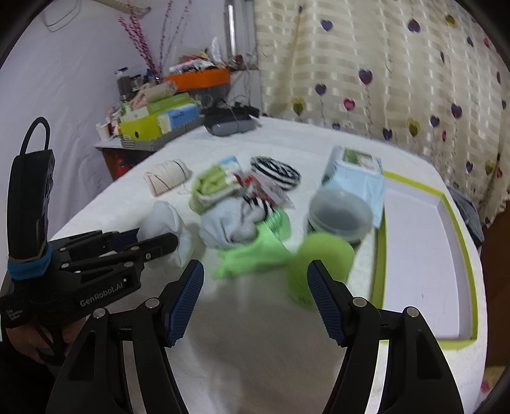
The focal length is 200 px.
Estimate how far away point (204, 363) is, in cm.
13.0
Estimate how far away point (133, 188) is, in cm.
34.6
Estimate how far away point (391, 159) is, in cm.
39.6
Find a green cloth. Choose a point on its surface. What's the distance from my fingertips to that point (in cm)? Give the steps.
Where the fingertips would meet: at (255, 267), depth ≈ 12.9 cm
Green cloth: at (266, 253), depth ≈ 19.8 cm
Ahead = object depth − fingertip depth = 19.8 − 12.9 = 6.9 cm
Right of the fingertips ≈ 1.2 cm
Down from the fingertips ≈ 0.4 cm
Straight-line distance = √(ahead² + right² + down²) = √(6.9² + 1.2² + 0.4²) = 7.0 cm
